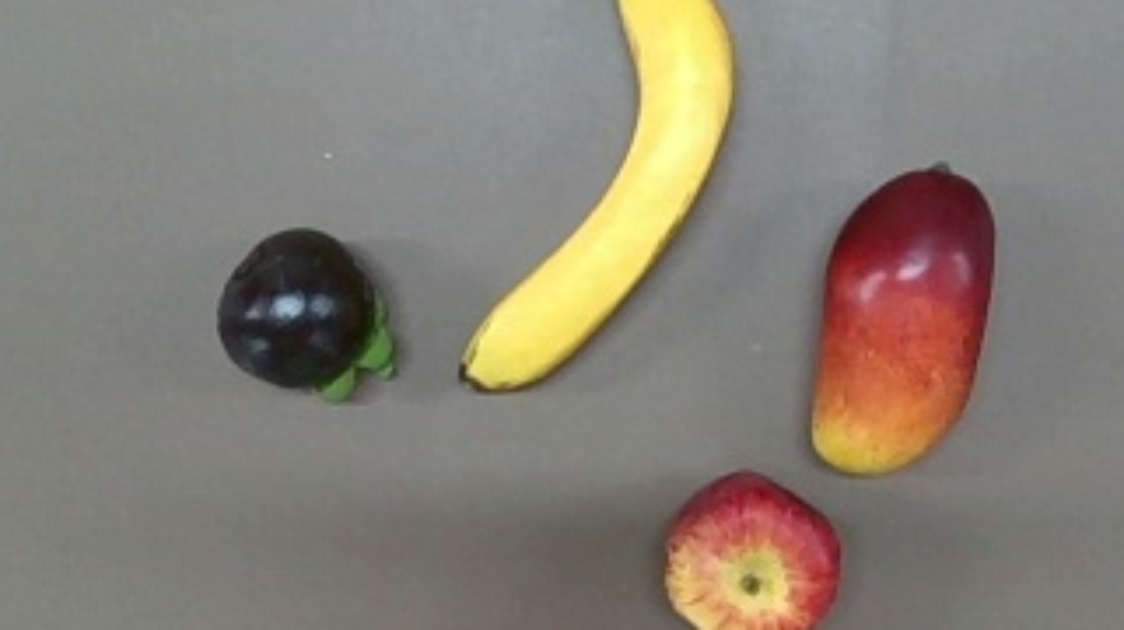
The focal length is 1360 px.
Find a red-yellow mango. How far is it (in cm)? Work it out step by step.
Pixel: (908, 320)
Edge pixels: (889, 475), (921, 168)
Size in the image = sqrt((921 - 889)^2 + (475 - 168)^2) = 309 px
True size ≈ 11.8 cm
Depth = focal length * true size / size in the image = 1360 * 11.8 / 309 = 51.9 cm
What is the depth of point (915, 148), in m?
0.548
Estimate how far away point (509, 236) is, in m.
0.561
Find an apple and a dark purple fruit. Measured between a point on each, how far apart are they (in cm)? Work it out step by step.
Apple: pixel (754, 561), depth ≈ 51.9 cm
Dark purple fruit: pixel (299, 309), depth ≈ 51.9 cm
Gap in the image plane ≈ 19.9 cm
Depth gap = 51.9 - 51.9 = 0.0 cm
Straight-line distance = sqrt(gap in the image plane^2 + depth gap^2) = sqrt(19.9^2 + 0.0^2) = 19.9 cm
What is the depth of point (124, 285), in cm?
57.0
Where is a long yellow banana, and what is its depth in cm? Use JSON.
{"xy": [635, 173], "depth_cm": 52.1}
